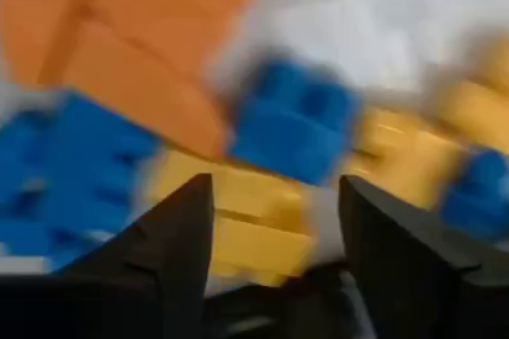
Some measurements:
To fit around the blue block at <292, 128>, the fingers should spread seven centimetres.
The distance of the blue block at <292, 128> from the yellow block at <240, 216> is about seven centimetres.
